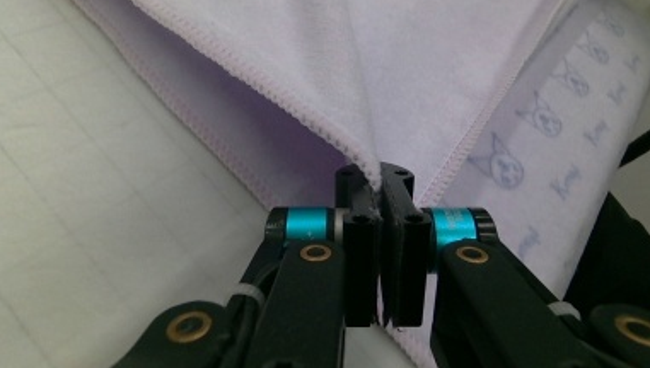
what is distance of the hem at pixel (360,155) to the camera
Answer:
0.097 meters
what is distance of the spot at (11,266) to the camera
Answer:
0.097 meters
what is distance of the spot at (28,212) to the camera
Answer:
0.104 meters
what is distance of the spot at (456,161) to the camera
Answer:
0.161 meters
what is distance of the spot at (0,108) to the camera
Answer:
0.114 meters
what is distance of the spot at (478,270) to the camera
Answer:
0.067 meters
